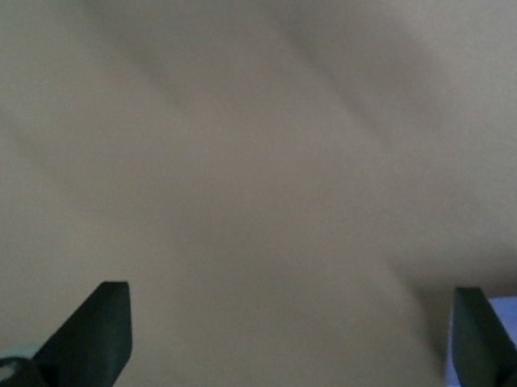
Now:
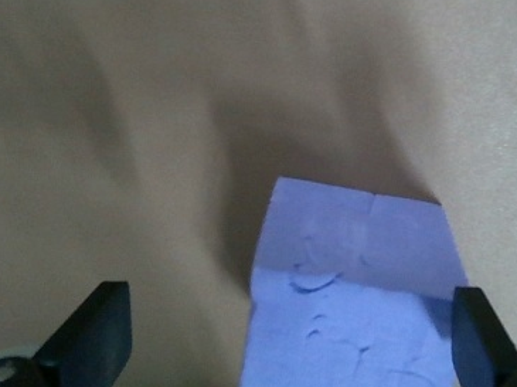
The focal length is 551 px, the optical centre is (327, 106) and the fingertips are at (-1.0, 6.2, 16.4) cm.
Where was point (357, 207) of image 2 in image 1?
[514, 313]
